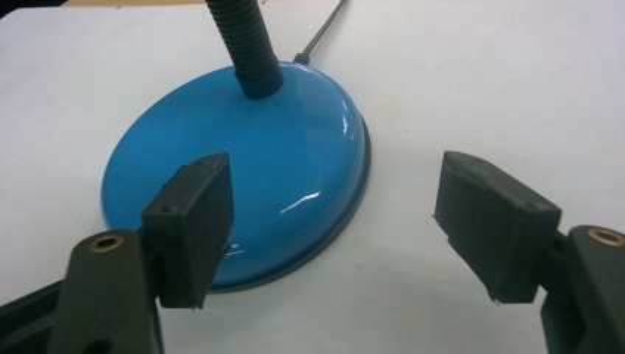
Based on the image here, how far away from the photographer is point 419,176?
0.507 feet

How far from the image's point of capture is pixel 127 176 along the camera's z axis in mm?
155

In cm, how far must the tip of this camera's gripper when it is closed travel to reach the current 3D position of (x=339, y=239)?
3.6

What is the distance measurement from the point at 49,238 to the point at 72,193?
0.030m

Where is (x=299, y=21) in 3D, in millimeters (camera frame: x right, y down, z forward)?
(-10, -133, 273)

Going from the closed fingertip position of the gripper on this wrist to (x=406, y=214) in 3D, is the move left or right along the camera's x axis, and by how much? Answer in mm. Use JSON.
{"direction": "right", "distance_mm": 33}

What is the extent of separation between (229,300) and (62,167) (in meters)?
0.160

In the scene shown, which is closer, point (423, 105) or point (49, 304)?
point (49, 304)

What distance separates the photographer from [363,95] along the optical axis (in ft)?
0.651

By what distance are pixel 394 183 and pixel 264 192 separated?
0.063 meters

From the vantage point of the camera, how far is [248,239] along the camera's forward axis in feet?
0.414

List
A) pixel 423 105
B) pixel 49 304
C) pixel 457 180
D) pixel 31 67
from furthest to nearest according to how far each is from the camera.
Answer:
pixel 31 67 > pixel 423 105 > pixel 457 180 > pixel 49 304

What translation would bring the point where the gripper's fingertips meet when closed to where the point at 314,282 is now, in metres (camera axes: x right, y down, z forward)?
(-0.008, 0.037, 0.019)

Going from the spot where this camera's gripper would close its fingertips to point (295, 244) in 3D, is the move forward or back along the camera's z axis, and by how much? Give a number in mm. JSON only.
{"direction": "forward", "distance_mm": 18}

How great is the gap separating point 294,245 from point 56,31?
41.9 centimetres

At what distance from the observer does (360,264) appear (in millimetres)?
133

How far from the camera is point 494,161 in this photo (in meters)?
0.152

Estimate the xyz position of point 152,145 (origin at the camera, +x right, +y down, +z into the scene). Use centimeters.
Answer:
(-8.3, -1.6, 16.5)

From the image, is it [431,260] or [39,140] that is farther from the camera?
[39,140]

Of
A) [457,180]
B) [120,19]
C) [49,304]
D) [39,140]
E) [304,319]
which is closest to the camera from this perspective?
[49,304]

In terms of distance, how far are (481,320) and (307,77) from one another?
139mm

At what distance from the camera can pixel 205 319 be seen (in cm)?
13.0

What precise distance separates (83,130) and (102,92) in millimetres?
46

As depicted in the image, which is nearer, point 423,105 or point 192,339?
point 192,339

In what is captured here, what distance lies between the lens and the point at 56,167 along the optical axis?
0.688 feet

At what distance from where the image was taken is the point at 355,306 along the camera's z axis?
0.123m

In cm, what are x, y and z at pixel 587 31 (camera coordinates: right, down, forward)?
(17.2, -9.1, 19.9)
